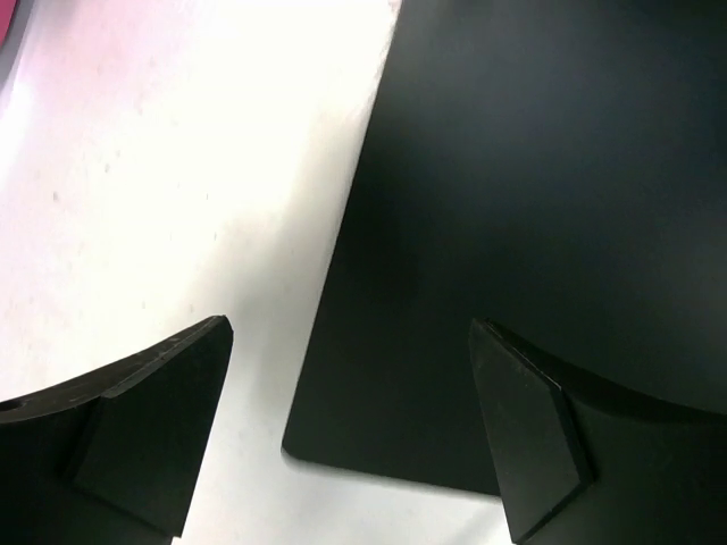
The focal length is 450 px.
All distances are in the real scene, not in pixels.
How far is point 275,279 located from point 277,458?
0.385ft

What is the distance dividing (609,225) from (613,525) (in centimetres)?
18.0

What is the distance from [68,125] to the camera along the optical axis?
0.217 meters

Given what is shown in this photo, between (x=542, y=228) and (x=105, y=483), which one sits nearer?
(x=105, y=483)

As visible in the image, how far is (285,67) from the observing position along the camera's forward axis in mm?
203

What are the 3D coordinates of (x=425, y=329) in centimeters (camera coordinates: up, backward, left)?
(-2.7, -23.6, -3.1)

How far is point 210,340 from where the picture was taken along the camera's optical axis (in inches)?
5.19

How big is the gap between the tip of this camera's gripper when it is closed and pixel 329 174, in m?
0.096

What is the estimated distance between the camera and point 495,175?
21.2cm

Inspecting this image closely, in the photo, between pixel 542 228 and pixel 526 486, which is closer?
pixel 526 486

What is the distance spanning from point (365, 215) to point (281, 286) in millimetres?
60

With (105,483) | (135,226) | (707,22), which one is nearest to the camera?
(105,483)

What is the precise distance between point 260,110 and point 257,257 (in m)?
0.073

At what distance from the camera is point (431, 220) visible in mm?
221

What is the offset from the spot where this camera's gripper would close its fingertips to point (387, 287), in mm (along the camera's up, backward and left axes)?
(12, -83, -17)

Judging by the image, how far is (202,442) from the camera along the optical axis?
0.416 feet

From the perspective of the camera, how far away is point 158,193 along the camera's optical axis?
225mm

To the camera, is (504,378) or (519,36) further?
(519,36)

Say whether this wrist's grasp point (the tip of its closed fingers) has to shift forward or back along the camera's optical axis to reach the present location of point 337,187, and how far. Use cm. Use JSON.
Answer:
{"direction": "forward", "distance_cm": 7.0}

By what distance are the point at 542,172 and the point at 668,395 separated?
0.146 metres

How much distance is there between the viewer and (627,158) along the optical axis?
206mm

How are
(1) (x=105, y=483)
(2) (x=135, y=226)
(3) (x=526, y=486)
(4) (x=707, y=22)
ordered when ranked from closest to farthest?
1. (1) (x=105, y=483)
2. (3) (x=526, y=486)
3. (4) (x=707, y=22)
4. (2) (x=135, y=226)

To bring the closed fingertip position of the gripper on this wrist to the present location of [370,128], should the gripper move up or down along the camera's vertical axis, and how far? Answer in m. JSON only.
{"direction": "up", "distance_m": 0.087}

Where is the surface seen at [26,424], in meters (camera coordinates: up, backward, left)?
(-0.020, -0.062, 0.048)

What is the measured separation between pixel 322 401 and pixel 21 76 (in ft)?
0.735

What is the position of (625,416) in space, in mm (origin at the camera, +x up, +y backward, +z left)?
(-21, -67, -39)

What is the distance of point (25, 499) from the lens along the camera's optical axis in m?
0.063
